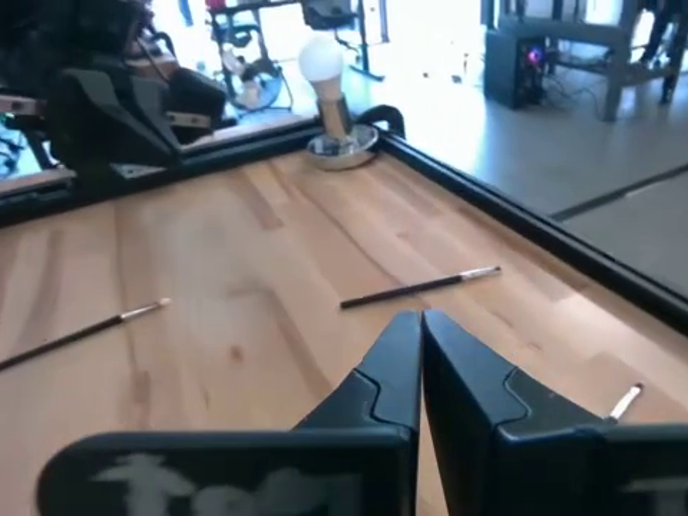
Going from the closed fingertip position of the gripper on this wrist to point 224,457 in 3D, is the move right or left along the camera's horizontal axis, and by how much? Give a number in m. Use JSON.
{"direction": "left", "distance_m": 0.028}

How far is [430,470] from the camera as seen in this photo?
0.252 metres

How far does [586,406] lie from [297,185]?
418 millimetres

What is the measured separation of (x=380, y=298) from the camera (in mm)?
379

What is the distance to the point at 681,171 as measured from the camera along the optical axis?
7.221 ft

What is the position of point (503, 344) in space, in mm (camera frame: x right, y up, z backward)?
(113, -61, -320)

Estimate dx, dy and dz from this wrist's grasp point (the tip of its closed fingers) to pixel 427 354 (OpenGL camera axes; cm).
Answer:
(-0.3, -0.1, 1.8)

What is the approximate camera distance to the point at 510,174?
7.923 ft

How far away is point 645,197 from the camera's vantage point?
2.041 m

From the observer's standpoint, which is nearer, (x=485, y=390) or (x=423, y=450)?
(x=485, y=390)

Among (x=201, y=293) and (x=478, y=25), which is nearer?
(x=201, y=293)

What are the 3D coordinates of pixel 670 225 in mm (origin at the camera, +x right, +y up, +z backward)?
(1370, 135, -1835)

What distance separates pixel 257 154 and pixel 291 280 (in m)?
0.309

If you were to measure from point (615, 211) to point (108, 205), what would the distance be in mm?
2038

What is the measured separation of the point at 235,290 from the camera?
418 millimetres

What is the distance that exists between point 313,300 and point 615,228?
1.892 meters

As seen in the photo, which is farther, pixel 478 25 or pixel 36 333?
pixel 478 25

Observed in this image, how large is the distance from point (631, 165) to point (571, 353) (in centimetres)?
248.5

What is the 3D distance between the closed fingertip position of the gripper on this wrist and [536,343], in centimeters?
24.1

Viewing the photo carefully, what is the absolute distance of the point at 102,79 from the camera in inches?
11.95

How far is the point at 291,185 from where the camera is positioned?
58.9 cm

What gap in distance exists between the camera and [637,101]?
3076 millimetres

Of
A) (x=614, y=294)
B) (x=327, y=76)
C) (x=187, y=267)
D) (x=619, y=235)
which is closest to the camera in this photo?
(x=614, y=294)

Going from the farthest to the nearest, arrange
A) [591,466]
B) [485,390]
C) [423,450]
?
1. [423,450]
2. [485,390]
3. [591,466]

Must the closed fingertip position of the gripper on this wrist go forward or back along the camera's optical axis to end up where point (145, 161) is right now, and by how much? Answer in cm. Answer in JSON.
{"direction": "forward", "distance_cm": 18.9}

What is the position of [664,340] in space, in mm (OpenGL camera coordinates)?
(220, -57, -301)
